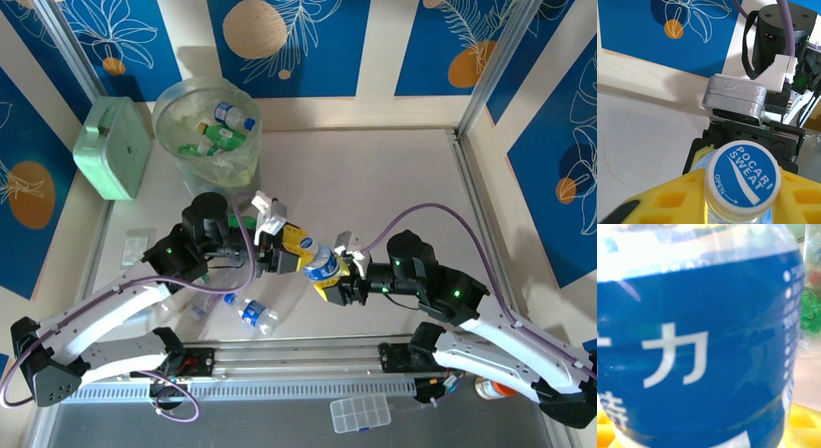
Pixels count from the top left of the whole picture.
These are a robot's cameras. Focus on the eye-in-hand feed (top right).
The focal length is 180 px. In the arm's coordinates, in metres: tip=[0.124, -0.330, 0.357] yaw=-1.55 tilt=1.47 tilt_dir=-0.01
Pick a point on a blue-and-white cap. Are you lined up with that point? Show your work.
Blue-and-white cap: at (742, 173)
Going straight down, the gripper lands at: (739, 180)
Offset right in the image ≈ -0.005 m
Offset up in the image ≈ -0.014 m (measured parallel to the ground, though from here the point appears above the landing spot)
Image right, in the arm's axes = (cos(yaw), sin(yaw)) = (cos(-1.55), sin(-1.55)) = (0.021, -1.000)
Image up, in the arm's axes = (-sin(yaw), cos(yaw)) = (1.000, 0.021)
Move = offset right × image right + offset up × image up = -0.005 × (0.021, -1.000) + (-0.014) × (1.000, 0.021) = (-0.014, 0.005) m
New position = tip + move = (0.124, -0.330) + (-0.014, 0.005) = (0.110, -0.325) m
Length of the move = √((-0.014)² + 0.005²) = 0.015 m
Lined up (within 0.02 m)? 0.015 < 0.02, so yes
